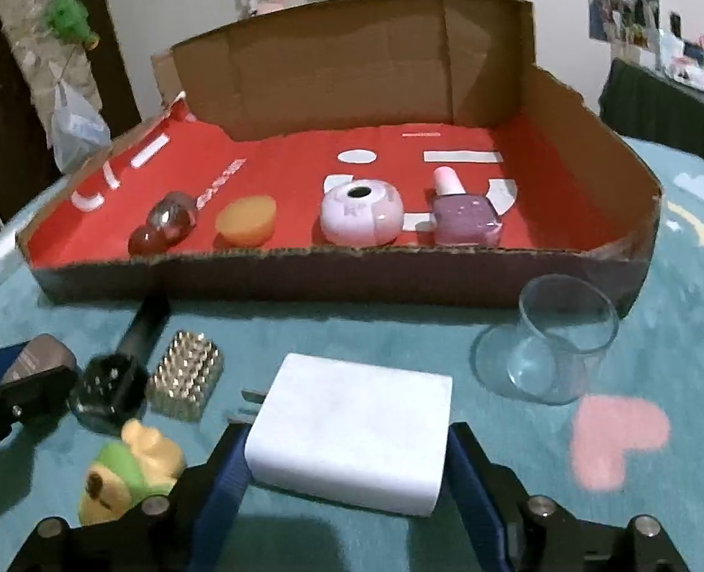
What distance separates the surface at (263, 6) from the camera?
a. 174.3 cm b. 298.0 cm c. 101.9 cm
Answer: c
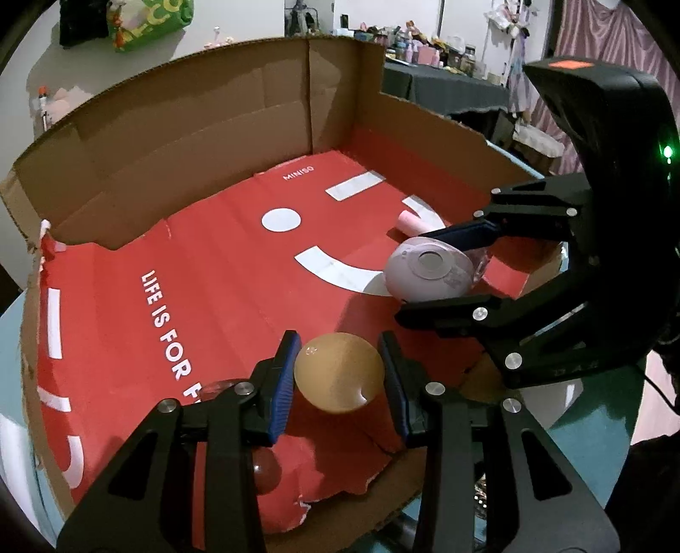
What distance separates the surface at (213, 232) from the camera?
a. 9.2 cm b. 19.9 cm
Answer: b
